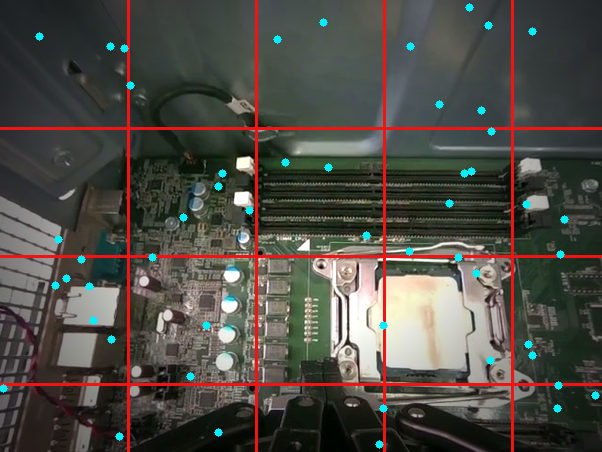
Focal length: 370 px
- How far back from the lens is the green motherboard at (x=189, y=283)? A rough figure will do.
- 8 inches.
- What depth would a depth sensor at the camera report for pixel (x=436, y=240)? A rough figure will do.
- 8 inches.
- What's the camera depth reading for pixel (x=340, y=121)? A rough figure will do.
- 7 inches.
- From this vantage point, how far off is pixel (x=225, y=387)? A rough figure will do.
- 7 inches.
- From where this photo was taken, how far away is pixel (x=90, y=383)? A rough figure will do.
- 6 inches.
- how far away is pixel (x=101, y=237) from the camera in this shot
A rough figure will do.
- 7 inches.
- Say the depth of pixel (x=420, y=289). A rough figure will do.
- 7 inches.
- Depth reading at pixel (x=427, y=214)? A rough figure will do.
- 8 inches.
